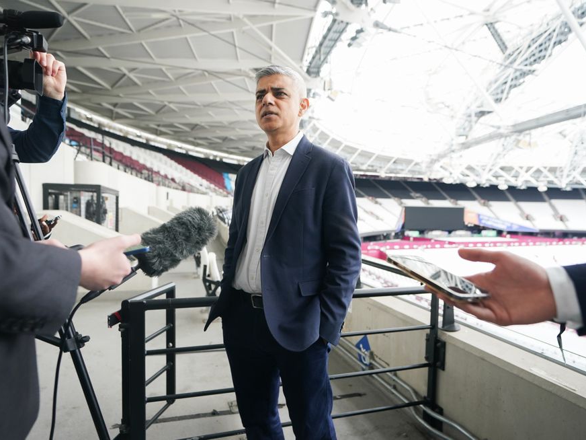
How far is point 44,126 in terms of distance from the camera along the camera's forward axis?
4.69 ft

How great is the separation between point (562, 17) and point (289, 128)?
1350cm

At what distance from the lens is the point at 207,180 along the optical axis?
3190cm

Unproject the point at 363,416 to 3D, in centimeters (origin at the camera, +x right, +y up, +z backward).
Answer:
(50, -137, -238)

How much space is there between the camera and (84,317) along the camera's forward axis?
4538 mm

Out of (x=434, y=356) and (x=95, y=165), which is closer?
(x=434, y=356)

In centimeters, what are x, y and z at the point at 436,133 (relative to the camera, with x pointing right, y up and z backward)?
(1044, 627, -2464)

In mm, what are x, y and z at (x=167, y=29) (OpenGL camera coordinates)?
(-4017, 6131, -11230)

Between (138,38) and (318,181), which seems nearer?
(318,181)

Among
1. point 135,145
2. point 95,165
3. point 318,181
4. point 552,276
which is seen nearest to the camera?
point 552,276

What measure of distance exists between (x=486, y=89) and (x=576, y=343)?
13.9 meters

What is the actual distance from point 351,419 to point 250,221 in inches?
66.8

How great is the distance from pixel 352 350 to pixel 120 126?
2641 centimetres

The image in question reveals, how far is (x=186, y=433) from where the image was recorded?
2.31 metres

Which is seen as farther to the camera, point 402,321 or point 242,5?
point 242,5

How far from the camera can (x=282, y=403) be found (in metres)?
2.66

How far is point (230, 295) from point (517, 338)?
181 centimetres

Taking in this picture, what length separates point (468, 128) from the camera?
1657 centimetres

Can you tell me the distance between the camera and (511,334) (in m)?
2.25

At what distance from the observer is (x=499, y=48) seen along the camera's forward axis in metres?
13.9

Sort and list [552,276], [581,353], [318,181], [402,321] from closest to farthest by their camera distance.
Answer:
[552,276], [318,181], [581,353], [402,321]

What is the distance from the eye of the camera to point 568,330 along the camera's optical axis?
11.6ft

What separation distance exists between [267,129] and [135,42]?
12431 millimetres
